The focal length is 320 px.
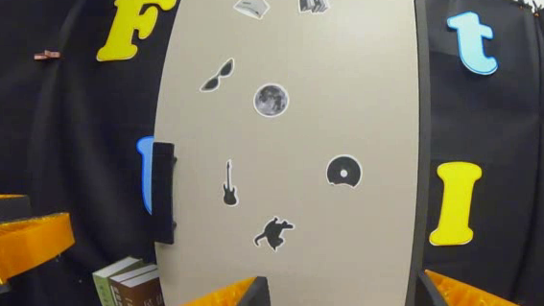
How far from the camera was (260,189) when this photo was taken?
1.090 feet

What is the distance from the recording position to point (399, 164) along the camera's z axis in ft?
0.992

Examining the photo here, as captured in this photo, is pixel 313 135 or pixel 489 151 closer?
pixel 313 135

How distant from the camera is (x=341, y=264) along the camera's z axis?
1.007 feet

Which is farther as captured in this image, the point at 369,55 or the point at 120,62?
the point at 120,62

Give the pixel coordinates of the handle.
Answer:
(162, 192)

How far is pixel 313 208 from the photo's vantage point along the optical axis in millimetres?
318

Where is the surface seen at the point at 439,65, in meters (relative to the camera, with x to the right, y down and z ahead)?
(0.484, -0.293, 0.770)

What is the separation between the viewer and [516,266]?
69.3cm

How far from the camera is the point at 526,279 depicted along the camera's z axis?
2.142ft

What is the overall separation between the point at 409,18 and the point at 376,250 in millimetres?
310

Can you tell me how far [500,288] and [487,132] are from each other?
0.591m

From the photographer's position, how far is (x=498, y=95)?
28.78 inches

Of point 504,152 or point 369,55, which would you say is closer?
point 369,55

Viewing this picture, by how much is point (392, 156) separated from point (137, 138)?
79.4 centimetres

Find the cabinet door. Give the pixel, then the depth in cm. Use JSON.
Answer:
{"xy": [295, 170], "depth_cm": 32.6}

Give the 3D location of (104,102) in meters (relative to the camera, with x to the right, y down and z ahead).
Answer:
(-0.569, -0.178, 0.908)

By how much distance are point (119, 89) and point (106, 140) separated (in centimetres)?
18.7

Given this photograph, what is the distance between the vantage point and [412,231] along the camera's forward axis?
29.4cm
